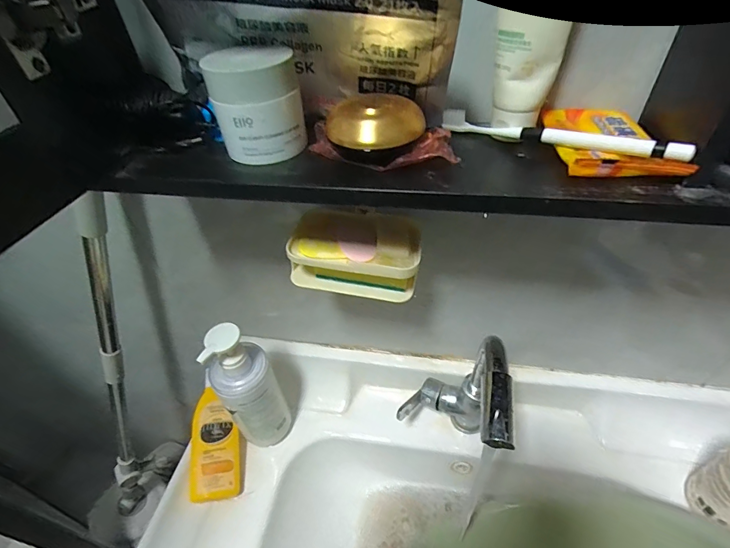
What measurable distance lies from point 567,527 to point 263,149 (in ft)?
1.710

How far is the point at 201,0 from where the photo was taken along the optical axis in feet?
0.998

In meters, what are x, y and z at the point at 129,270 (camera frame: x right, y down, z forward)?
(-0.417, -0.006, 0.681)

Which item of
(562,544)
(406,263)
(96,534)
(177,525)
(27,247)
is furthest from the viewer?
(96,534)

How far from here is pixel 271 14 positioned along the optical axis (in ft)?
0.983

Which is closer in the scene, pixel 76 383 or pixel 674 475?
pixel 674 475

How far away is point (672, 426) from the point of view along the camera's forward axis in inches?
21.73

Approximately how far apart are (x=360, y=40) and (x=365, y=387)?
0.506 m

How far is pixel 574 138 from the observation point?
290mm

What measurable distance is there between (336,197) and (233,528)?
0.497 metres

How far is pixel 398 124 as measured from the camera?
0.966 ft

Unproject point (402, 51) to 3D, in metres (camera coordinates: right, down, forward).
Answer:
(0.030, -0.175, 0.303)

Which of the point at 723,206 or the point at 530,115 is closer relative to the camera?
the point at 723,206

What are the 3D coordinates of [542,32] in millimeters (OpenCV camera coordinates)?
(126, -172, 274)

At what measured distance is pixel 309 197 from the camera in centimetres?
29.3

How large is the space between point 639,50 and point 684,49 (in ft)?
0.099

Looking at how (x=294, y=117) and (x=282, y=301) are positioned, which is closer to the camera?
(x=294, y=117)

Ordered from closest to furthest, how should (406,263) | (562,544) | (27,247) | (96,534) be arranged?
1. (406,263)
2. (562,544)
3. (27,247)
4. (96,534)

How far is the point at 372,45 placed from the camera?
0.998 feet

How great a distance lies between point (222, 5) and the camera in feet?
0.990

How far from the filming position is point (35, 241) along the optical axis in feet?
1.886

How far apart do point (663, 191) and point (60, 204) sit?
1.391ft

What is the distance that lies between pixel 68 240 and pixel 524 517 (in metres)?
0.812
